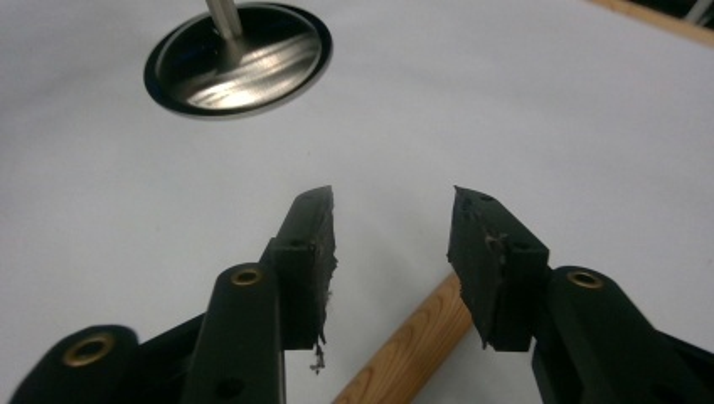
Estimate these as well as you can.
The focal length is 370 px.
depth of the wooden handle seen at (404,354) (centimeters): 13.9
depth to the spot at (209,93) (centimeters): 25.7
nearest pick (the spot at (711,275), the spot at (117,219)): spot at (711,275)
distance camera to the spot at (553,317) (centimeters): 6.6
